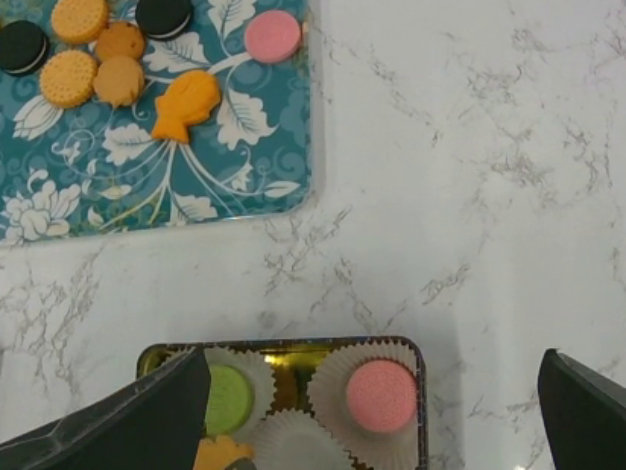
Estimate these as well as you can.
- fingertips → the tray @ (3, 171): 44.1 cm
- tool tip to the pink cookie @ (382, 390) along axis: 10.9 cm
- the green cookie @ (230, 399) L/R: left
